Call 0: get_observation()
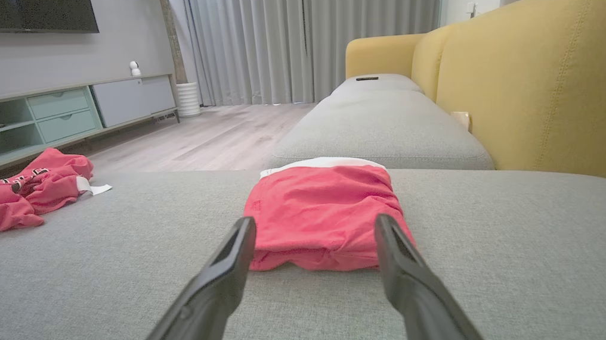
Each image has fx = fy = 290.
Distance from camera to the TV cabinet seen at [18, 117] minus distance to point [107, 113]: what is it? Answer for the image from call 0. -0.53 m
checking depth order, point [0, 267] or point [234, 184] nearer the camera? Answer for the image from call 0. Point [0, 267]
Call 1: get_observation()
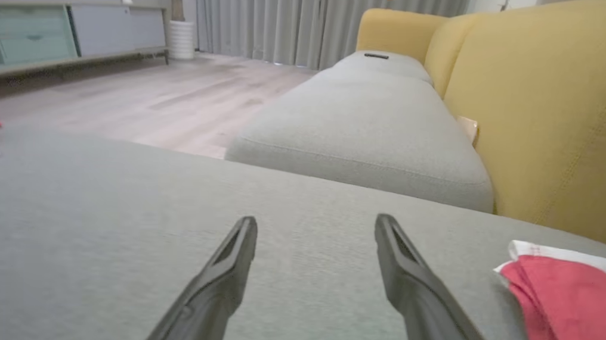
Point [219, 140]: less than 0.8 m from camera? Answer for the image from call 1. No
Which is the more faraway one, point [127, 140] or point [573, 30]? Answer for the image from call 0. Point [127, 140]
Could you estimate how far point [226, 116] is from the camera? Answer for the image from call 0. 3.42 m
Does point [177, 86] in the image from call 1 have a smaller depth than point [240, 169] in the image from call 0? No
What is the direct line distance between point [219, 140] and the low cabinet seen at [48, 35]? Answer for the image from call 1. 1.44 m
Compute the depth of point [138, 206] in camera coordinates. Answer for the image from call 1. 0.29 m
